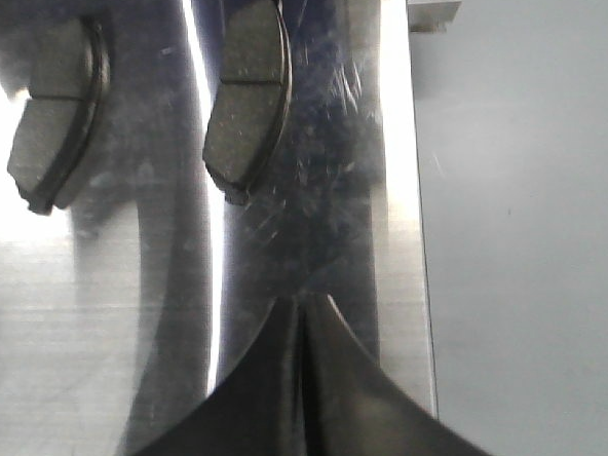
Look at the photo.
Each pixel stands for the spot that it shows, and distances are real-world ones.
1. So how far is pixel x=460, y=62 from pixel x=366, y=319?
91.0 cm.
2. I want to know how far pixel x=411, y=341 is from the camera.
22.4 cm.
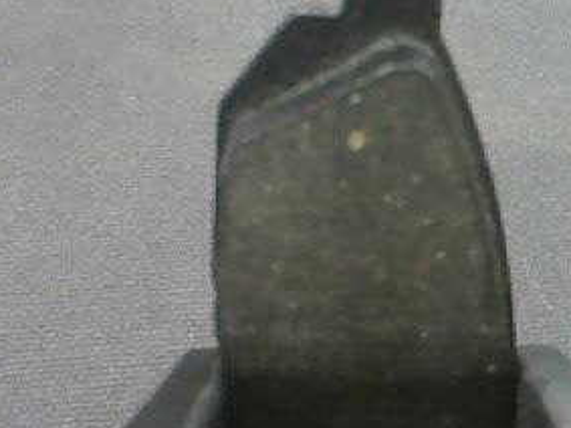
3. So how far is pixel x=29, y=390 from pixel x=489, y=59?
24.7 cm.
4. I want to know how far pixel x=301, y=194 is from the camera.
11.1 cm.
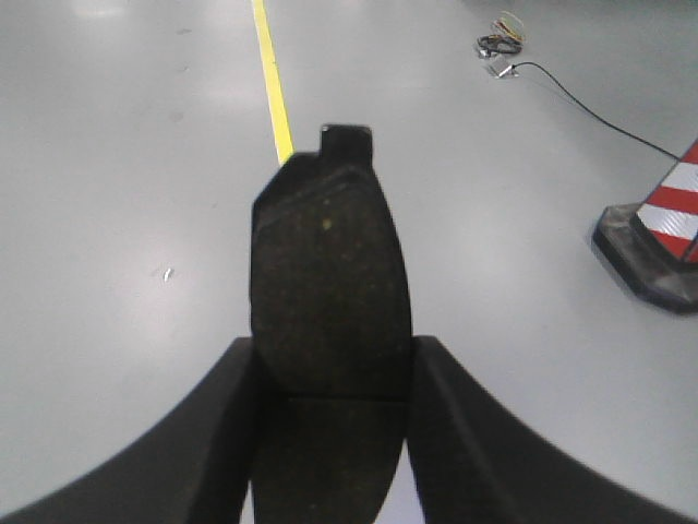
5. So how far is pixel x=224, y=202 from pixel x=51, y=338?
58.6 cm.
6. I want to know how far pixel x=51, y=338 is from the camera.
124.2 cm.
